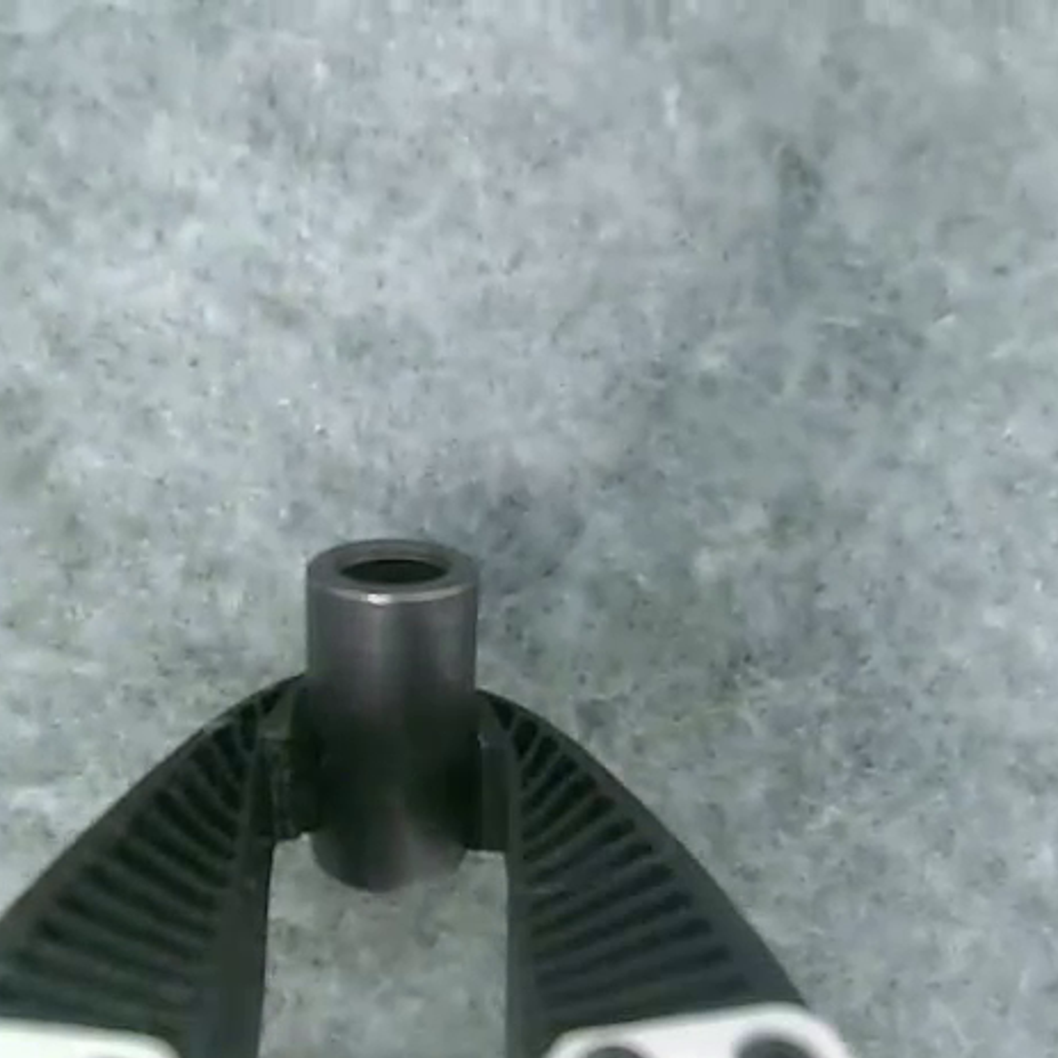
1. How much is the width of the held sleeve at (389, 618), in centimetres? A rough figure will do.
2
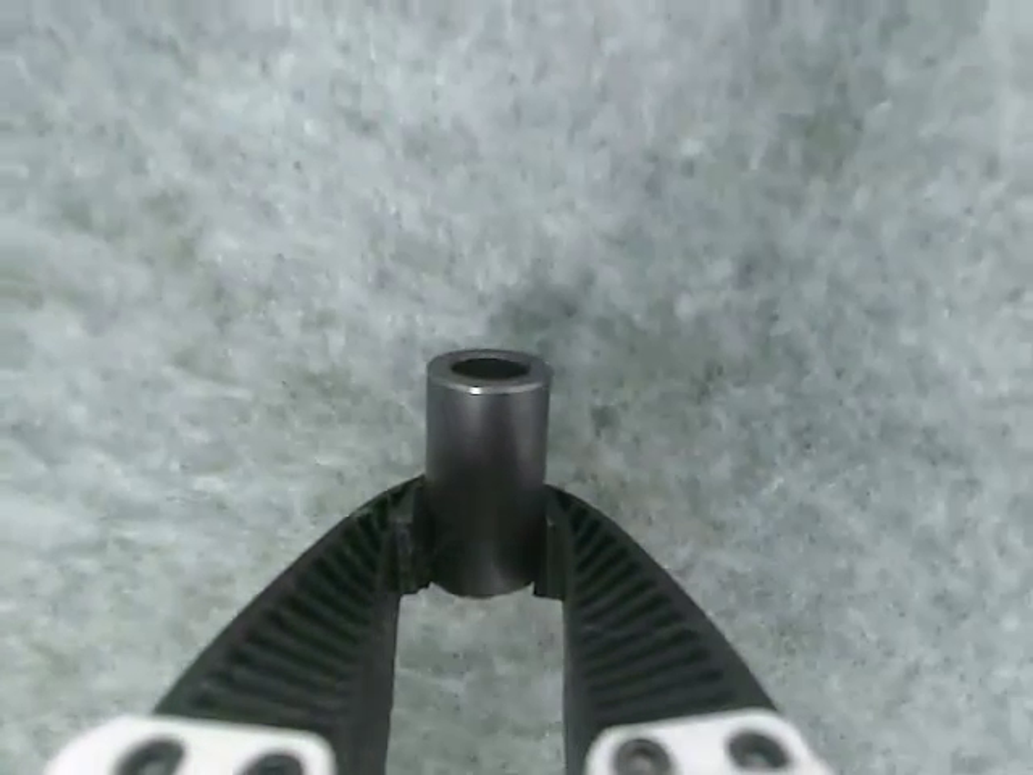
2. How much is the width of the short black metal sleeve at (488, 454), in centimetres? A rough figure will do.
2
